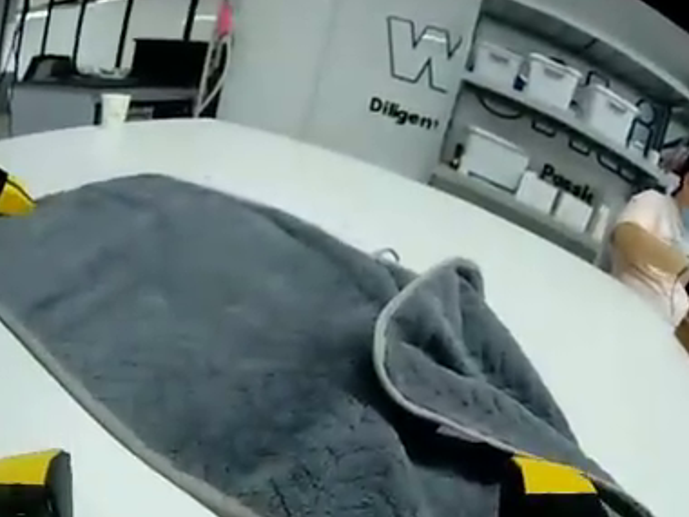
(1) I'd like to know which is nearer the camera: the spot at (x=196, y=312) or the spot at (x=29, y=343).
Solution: The spot at (x=29, y=343) sits closer.
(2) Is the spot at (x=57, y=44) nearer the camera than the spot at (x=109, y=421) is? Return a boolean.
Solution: False
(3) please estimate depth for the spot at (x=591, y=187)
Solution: Its depth is about 228.4 centimetres.
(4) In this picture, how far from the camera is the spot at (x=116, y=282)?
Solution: 25.5 centimetres or so.
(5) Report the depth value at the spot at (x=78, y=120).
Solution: 178.8 centimetres or so.
